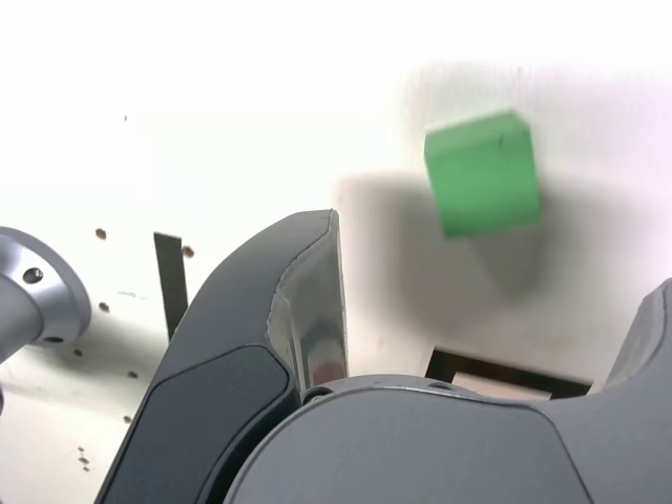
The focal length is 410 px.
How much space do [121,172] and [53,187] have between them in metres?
0.057

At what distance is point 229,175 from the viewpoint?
0.765 feet

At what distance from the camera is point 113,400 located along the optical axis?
36.9 centimetres

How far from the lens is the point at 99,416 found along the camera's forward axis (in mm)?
388

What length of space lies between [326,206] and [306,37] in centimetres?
8.5

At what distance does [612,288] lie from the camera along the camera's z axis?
217 millimetres

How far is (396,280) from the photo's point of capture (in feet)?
0.798

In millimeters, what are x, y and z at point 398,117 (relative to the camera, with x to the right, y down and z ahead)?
(32, -66, 198)

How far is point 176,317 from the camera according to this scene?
0.298 metres

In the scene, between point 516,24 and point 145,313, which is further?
point 145,313

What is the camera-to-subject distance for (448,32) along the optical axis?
176 mm

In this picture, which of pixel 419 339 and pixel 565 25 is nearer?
pixel 565 25

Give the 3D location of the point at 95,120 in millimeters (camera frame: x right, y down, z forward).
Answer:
(-137, -76, 235)

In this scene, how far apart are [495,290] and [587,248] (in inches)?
2.01

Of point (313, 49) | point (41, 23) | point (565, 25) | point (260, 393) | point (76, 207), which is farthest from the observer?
point (76, 207)

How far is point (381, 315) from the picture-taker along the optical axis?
0.845 ft

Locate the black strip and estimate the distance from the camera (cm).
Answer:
(168, 281), 28.3 cm

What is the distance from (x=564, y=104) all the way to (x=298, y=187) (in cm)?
13.4

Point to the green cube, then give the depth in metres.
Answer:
[485,172], 0.163 metres
